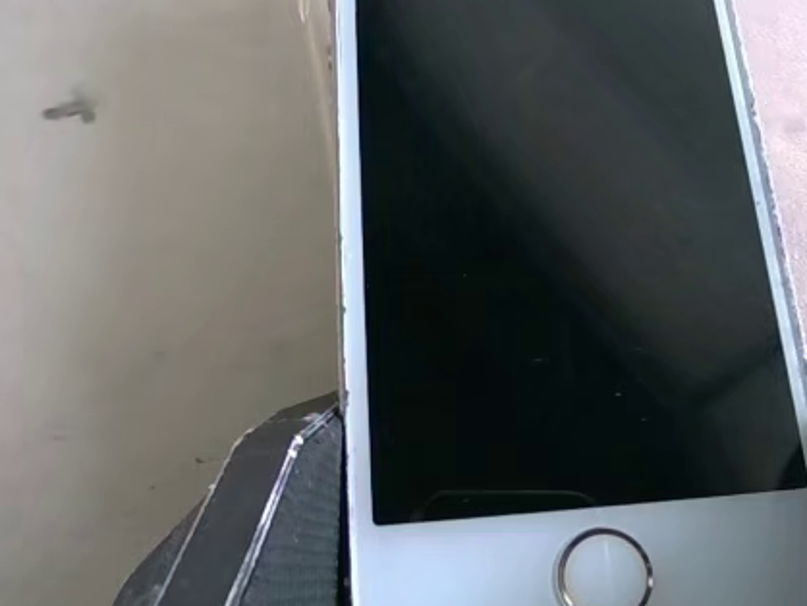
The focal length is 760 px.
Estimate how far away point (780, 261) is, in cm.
10.1
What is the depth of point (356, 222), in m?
0.10
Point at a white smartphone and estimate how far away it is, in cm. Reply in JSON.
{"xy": [587, 466], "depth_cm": 8.8}
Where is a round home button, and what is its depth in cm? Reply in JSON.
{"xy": [605, 578], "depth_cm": 8.4}
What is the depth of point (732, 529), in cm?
8.6
